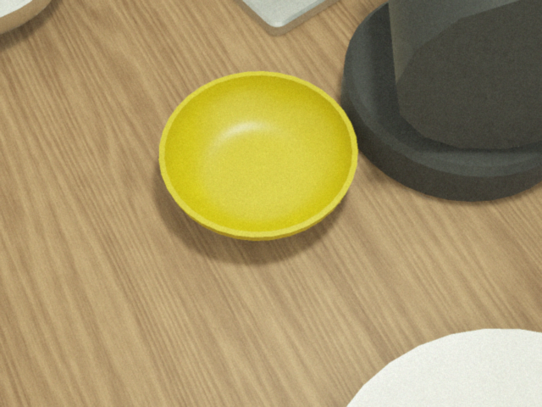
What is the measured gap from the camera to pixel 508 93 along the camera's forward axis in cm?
33.8

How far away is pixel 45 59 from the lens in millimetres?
462

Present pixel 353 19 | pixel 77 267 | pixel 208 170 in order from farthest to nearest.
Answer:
pixel 353 19, pixel 208 170, pixel 77 267

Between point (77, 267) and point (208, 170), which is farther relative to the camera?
point (208, 170)

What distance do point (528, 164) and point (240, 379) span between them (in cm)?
19.1

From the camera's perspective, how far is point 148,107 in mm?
443

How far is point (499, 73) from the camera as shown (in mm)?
326

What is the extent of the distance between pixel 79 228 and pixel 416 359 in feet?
0.650

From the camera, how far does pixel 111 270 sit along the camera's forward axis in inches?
15.26

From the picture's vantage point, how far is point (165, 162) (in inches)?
15.30

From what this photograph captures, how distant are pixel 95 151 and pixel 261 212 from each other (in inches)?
4.33

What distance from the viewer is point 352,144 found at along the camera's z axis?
15.45 inches

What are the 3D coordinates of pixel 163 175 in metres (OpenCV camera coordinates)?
(-0.059, -0.015, 0.383)

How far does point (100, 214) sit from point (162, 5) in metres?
0.165

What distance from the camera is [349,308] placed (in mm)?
376

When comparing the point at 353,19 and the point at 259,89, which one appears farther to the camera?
the point at 353,19

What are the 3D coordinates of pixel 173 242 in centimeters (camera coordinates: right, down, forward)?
(-5.5, 2.2, 39.6)

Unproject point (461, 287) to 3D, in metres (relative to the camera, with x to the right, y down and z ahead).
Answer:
(0.103, 0.046, 0.382)

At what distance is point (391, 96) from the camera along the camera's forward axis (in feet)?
1.320

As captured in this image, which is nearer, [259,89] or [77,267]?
[77,267]

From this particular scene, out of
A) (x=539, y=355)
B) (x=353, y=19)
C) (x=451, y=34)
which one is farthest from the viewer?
(x=353, y=19)

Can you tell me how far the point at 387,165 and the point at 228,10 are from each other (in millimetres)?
166

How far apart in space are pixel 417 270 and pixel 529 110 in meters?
0.103
